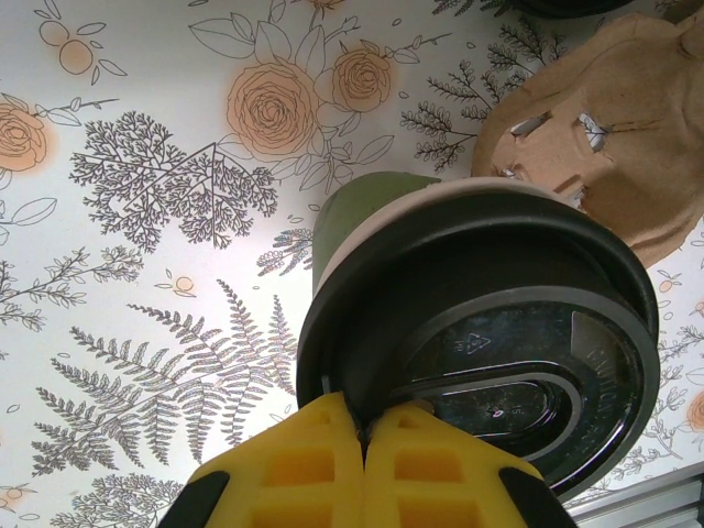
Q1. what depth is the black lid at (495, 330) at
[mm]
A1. 86 mm

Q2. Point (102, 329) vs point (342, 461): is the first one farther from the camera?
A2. yes

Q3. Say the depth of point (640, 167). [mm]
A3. 206 mm

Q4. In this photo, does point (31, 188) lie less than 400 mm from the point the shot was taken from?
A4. yes

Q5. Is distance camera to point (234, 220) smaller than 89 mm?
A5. no

